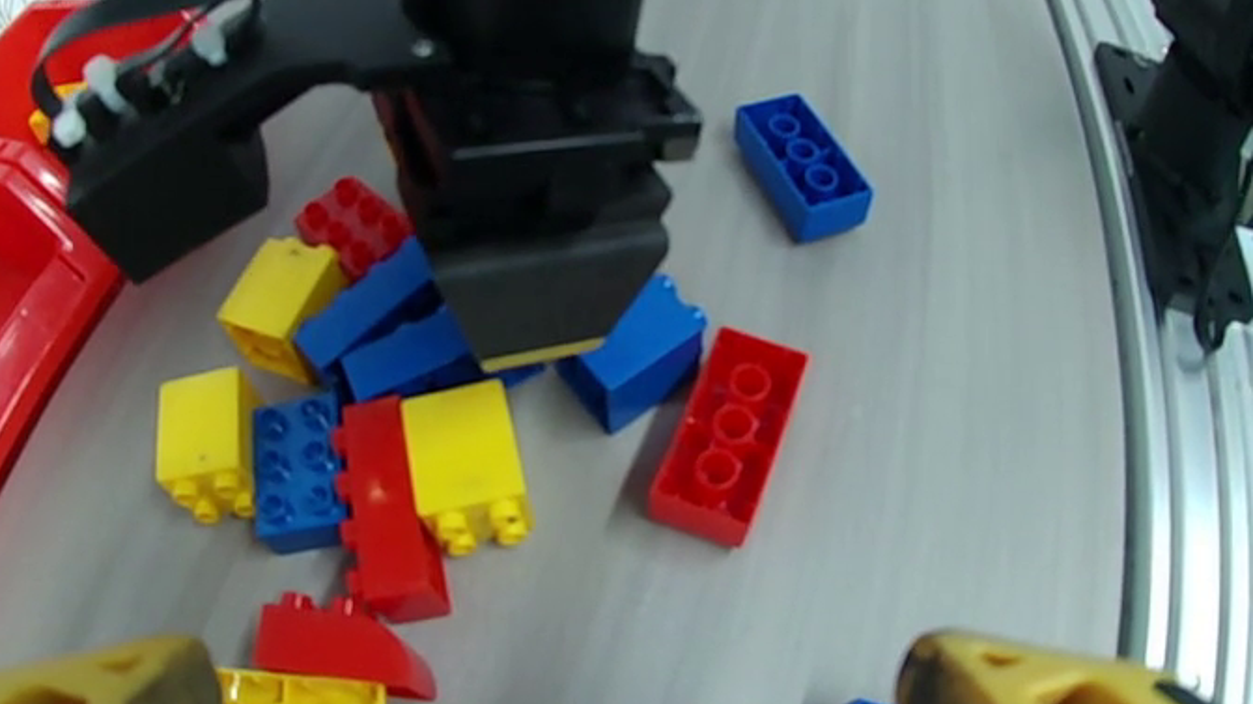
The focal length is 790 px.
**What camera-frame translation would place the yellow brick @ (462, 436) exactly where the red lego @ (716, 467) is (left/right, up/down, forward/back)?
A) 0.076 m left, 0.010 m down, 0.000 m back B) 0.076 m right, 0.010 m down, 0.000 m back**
B

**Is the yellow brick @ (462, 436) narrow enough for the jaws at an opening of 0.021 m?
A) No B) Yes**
A

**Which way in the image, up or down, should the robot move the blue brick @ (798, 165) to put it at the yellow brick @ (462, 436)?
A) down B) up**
A

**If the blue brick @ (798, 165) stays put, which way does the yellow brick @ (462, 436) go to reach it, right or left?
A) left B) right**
B

